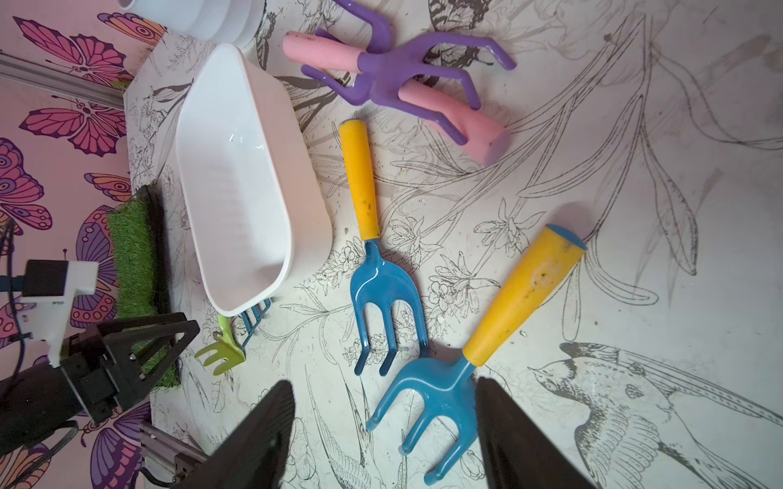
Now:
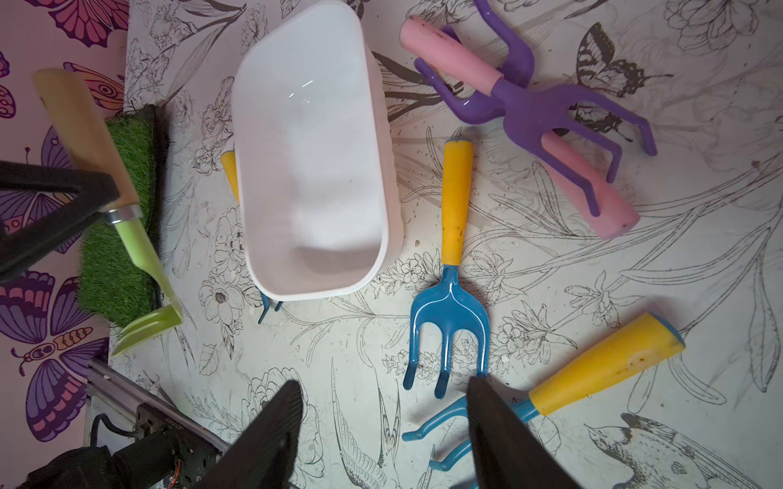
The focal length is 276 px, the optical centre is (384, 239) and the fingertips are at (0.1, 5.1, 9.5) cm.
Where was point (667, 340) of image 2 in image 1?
[560, 245]
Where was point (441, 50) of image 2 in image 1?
[312, 50]
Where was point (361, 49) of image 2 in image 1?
[244, 76]
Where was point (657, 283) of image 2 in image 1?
[553, 193]
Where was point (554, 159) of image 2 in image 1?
[408, 104]
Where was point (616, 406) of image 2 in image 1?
[552, 338]
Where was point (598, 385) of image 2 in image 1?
[515, 317]
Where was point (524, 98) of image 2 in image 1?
[381, 62]
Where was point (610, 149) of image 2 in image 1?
[460, 76]
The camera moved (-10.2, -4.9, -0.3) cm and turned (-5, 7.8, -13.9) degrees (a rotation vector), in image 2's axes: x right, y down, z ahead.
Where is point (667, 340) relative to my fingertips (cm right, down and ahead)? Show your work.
Same point in image 1: (560, 245)
Lens distortion: small
With the camera's turn undone = (560, 245) rotated by (5, -7.8, 13.9) degrees = (508, 256)
Parallax in x = 508 - 667 = -159 px
Pixels from centre = 508 - 384 = 124 px
Depth = (focal length · move right - pixels from centre · move ahead) / parallax = (276 · (-10.2) - 124 · (-0.3)) / (-159) = (-2815.2 - (-37.2)) / (-159) = -2778 / (-159) = 17.5 cm
Right of the camera ≈ 18.0 cm
Down from the camera ≈ 6.0 cm
Offset = (right, down, depth) - fingertips = (18.0, 6.0, 17.5) - (0.1, 5.1, 9.5) = (17.9, 0.9, 8.0) cm
If I closed now, would that point be between the fingertips? no
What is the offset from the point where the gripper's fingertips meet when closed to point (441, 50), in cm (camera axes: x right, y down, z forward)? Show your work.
Same point in image 1: (312, 50)
Lens distortion: small
With the camera's turn undone = (312, 50) rotated by (5, -7.8, 13.9) degrees = (321, -14)
Parallax in x = 321 - 441 = -120 px
Pixels from centre = 321 - 384 = -63 px
Depth = (focal length · move right - pixels from centre · move ahead) / parallax = (276 · (-10.2) - (-63) · (-0.3)) / (-120) = (-2815.2 - 18.9) / (-120) = -2834.1 / (-120) = 23.6 cm
Right of the camera ≈ 4.9 cm
Down from the camera ≈ -15.1 cm
Offset = (right, down, depth) - fingertips = (4.9, -15.1, 23.6) - (0.1, 5.1, 9.5) = (4.8, -20.2, 14.1) cm
If I closed now, would that point be between the fingertips? no
